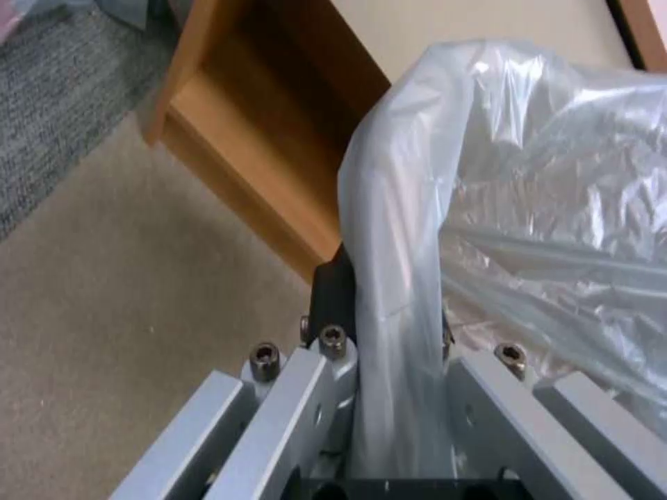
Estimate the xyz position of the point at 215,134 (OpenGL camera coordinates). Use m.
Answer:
(-0.148, 0.107, -0.425)

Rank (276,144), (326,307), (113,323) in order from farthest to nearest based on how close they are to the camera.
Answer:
(276,144) > (113,323) > (326,307)

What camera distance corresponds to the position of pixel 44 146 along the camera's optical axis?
36.2cm

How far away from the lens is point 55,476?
0.28 m

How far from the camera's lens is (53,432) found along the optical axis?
11.57 inches

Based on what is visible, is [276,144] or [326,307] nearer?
[326,307]

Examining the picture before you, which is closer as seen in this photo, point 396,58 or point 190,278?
point 396,58

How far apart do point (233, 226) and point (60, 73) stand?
0.24 metres

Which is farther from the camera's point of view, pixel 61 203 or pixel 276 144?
pixel 276 144

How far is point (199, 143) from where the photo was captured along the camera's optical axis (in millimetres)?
418

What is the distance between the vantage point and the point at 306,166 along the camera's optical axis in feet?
1.72

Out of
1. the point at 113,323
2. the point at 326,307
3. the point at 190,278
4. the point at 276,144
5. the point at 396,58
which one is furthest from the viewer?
the point at 276,144

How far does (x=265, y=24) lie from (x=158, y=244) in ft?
1.10

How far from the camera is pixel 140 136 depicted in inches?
16.95

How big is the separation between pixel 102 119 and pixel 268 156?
0.659ft

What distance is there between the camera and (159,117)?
410mm

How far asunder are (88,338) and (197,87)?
24.8cm

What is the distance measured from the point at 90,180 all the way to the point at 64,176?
2.3cm

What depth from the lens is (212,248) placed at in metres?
0.45

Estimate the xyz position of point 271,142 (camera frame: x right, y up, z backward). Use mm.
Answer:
(-89, 115, -487)

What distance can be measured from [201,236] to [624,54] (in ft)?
1.45

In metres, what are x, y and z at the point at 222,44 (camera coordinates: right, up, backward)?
(-0.158, 0.219, -0.484)

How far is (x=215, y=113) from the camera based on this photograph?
435mm
